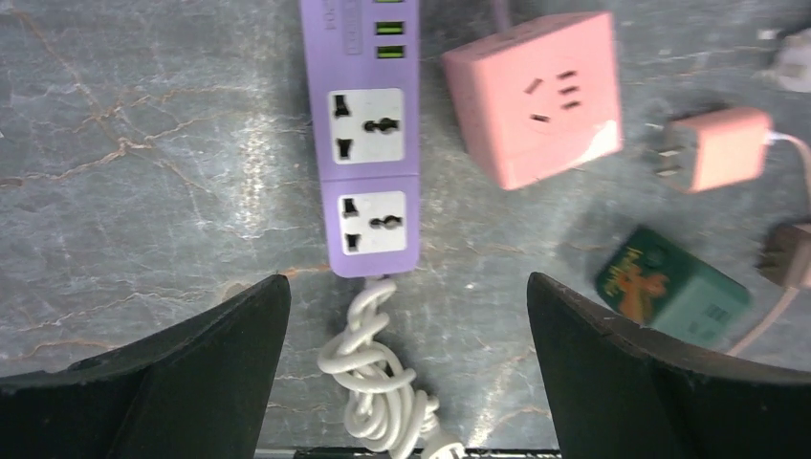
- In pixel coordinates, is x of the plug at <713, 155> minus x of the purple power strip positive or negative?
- positive
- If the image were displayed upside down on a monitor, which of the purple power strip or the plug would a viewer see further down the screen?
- the purple power strip
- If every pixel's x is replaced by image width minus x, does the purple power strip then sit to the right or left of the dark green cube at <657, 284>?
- right
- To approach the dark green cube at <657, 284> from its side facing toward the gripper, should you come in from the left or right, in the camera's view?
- left
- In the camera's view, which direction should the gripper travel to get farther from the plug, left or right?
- left
